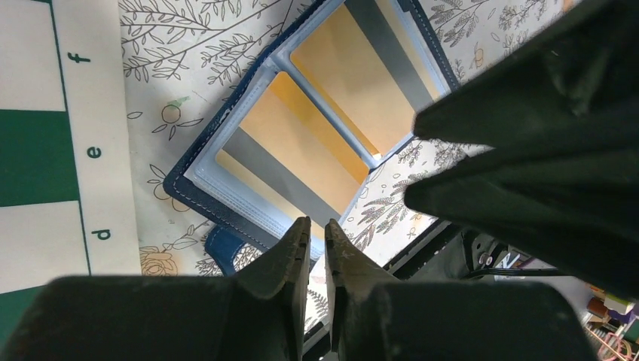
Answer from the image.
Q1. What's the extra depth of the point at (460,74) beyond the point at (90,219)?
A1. The difference in camera distance, the point at (460,74) minus the point at (90,219), is 4.0 inches.

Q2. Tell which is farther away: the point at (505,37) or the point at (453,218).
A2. Of the pair the point at (505,37) and the point at (453,218), the one farther out is the point at (505,37).

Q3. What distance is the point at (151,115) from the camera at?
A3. The distance from the camera to the point at (151,115) is 5.5 inches.

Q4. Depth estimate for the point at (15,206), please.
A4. Relative to the camera, the point at (15,206) sits at a depth of 4.9 inches.

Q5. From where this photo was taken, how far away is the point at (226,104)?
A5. The point at (226,104) has a depth from the camera of 6.1 inches.

